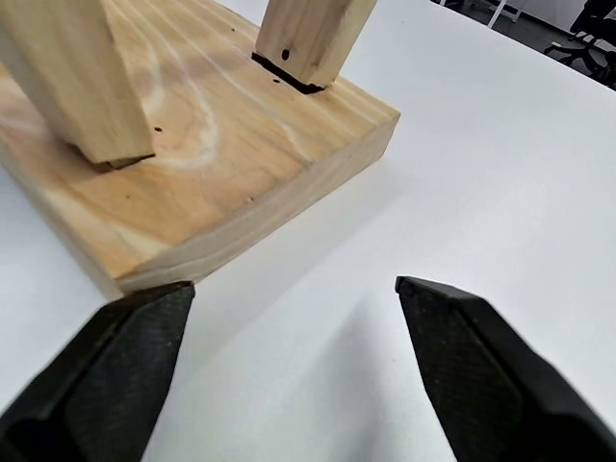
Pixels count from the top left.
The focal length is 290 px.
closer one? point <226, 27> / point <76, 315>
Point <76, 315>.
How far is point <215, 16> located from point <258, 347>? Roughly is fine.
9 inches.
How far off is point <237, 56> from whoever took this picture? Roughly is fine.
7 inches.
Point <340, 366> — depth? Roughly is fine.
4 inches.
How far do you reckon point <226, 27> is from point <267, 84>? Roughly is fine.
3 inches.
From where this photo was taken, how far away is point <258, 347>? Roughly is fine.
4 inches.
